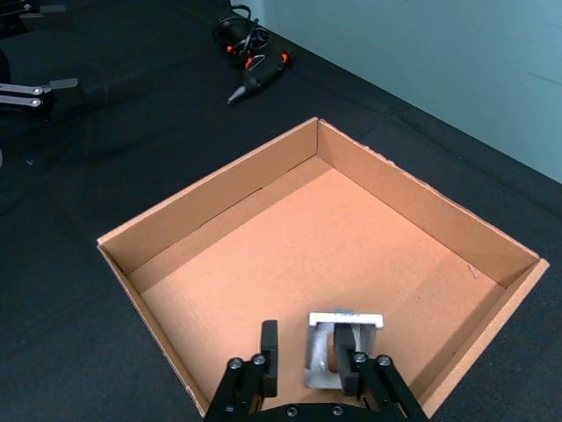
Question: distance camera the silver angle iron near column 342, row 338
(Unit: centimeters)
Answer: 14.9 centimeters.

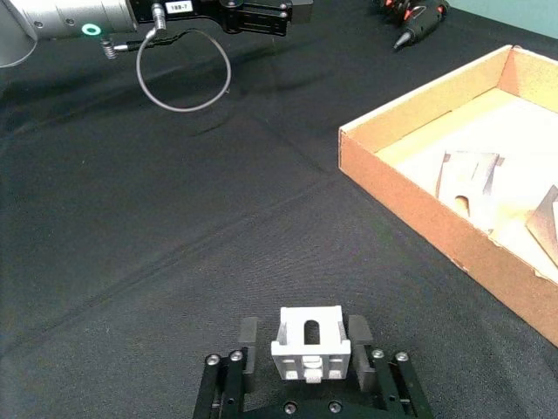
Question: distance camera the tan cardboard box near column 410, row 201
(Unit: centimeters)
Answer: 22.5 centimeters.

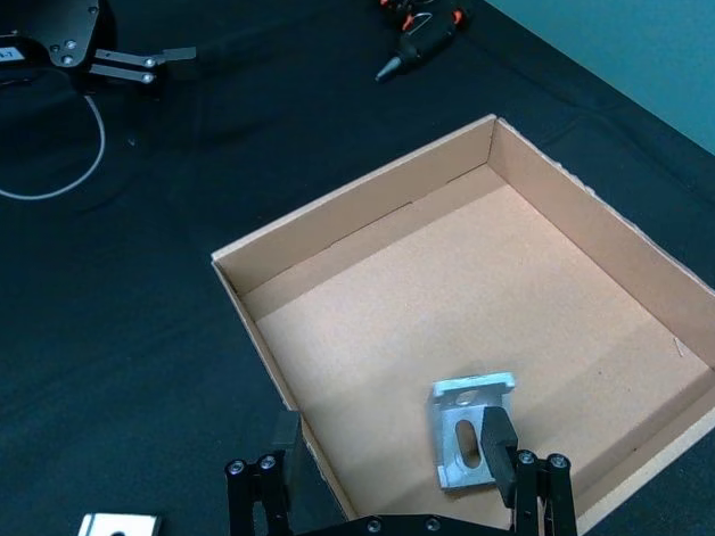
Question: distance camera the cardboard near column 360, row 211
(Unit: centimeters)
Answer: 28.3 centimeters.

